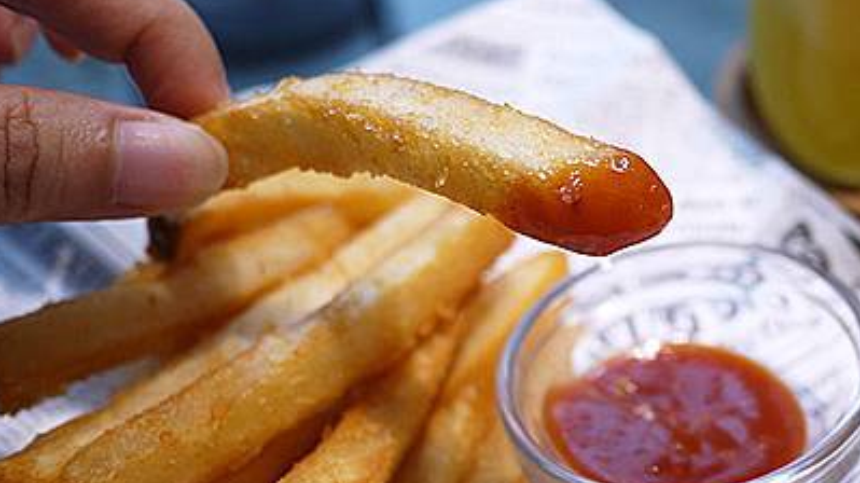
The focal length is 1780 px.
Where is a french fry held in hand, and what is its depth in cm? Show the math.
Pixel: (449, 156)
Endpoints: (199, 117), (669, 208)
Size in pixels = sqrt((669 - 199)^2 + (208 - 117)^2) = 479 px
Real size ≈ 6.6 cm
Distance from the camera = focal length * real size / size in pixels = 1780 * 6.6 / 479 = 24.5 cm
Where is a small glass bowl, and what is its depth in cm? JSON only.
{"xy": [718, 318], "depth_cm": 31.8}
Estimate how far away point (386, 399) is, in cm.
27.6
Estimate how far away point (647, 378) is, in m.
0.298
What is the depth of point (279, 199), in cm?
30.5
